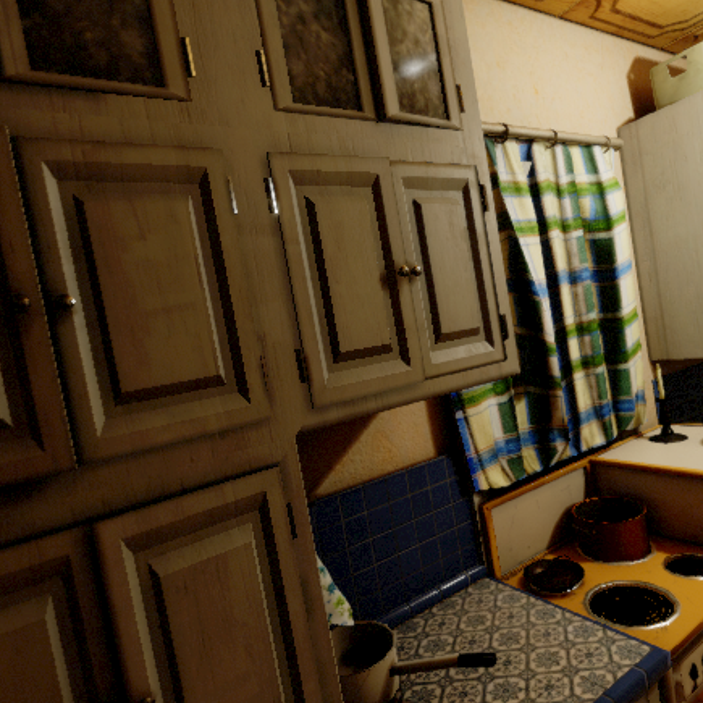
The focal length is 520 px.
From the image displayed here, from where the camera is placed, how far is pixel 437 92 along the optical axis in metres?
1.19

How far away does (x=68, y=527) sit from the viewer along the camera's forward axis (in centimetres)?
78

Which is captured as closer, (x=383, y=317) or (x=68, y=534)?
(x=68, y=534)

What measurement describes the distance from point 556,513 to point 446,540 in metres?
0.53

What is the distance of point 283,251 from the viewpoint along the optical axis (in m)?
0.98

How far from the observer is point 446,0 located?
1215 mm

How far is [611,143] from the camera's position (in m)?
2.15

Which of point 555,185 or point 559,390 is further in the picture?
point 555,185

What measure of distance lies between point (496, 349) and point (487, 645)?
0.82m

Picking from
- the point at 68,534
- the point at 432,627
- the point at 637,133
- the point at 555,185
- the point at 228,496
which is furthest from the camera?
the point at 637,133

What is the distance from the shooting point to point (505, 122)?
2.01 metres

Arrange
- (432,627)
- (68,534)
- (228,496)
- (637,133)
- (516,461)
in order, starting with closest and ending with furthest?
(68,534) → (228,496) → (432,627) → (516,461) → (637,133)

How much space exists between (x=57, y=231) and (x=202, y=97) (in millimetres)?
336

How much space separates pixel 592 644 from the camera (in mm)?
1282

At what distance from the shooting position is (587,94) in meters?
2.28

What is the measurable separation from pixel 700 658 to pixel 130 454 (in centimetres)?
155

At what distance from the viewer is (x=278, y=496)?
929 mm

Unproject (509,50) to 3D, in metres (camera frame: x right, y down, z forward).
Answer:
(0.64, -1.20, 2.05)

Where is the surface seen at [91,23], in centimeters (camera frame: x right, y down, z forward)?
(-40, -51, 85)

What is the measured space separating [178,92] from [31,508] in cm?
68

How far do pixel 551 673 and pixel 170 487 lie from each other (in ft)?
3.38

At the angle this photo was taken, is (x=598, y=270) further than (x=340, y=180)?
Yes

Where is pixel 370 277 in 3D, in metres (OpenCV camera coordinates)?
(0.04, -0.15, 1.05)
